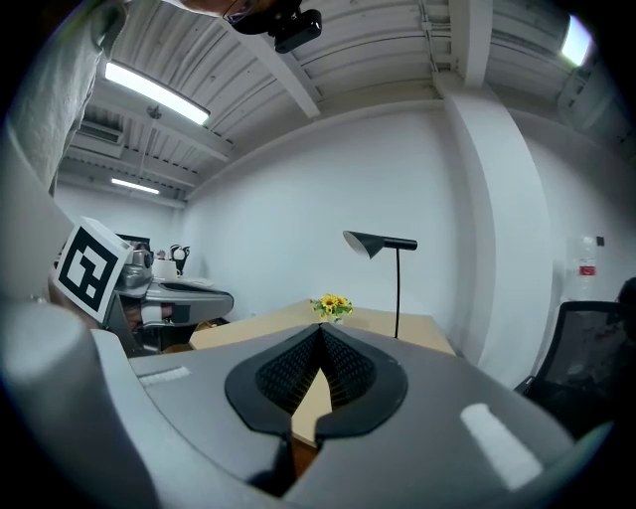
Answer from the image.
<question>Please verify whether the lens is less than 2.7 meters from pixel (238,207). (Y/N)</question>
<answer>Y</answer>
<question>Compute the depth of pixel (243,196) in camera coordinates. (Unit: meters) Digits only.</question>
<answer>2.01</answer>
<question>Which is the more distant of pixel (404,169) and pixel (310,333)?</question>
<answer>pixel (404,169)</answer>
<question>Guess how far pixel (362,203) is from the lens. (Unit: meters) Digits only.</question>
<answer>1.21</answer>
